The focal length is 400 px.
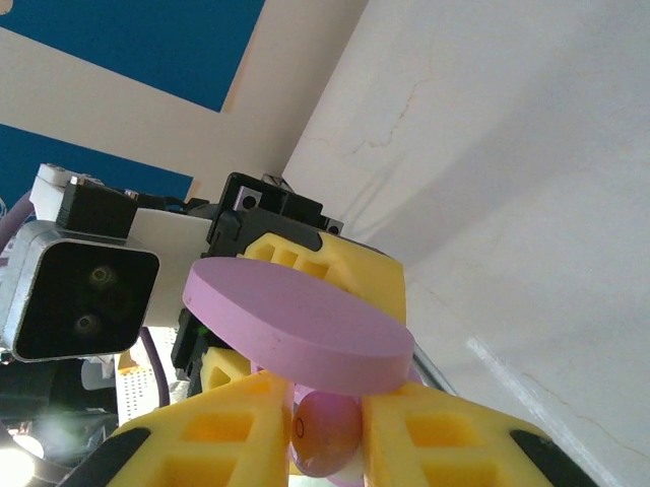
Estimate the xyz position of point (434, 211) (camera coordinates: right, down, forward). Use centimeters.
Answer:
(12.5, -3.6, 44.9)

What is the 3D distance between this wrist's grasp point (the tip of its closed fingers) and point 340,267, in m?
0.037

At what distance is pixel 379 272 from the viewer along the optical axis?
125mm

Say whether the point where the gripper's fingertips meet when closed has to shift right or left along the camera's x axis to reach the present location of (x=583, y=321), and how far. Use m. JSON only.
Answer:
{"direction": "right", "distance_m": 0.207}

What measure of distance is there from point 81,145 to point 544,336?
0.654 meters

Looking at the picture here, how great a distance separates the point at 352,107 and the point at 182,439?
585mm

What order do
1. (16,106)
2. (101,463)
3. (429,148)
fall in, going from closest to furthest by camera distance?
(101,463) < (429,148) < (16,106)

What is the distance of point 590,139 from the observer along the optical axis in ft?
1.099

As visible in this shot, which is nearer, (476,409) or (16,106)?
(476,409)

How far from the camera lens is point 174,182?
69.7 cm

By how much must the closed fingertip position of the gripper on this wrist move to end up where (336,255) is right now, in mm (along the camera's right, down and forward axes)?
(3, -30, 27)

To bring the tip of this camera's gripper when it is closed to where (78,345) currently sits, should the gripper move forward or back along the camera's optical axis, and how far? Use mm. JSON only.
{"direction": "forward", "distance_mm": 40}

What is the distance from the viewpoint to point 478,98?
0.427 m

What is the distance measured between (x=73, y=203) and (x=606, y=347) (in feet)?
1.170

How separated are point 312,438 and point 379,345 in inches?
0.94

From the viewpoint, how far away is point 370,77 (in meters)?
0.574

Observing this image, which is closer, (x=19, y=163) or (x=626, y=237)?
(x=626, y=237)

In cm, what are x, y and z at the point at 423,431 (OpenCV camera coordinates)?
(1.8, 3.4, 7.1)

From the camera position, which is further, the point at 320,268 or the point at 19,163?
the point at 19,163

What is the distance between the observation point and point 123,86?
57.9 centimetres

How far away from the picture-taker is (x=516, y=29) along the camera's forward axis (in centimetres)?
40.7

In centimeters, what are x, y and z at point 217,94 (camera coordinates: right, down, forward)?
(-17.1, -24.1, 64.5)

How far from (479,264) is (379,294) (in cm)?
30.7

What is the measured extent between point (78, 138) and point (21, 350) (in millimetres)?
576

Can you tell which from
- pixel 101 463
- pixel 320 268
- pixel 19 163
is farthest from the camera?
pixel 19 163

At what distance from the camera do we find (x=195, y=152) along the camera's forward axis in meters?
0.683

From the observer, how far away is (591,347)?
1.014 ft
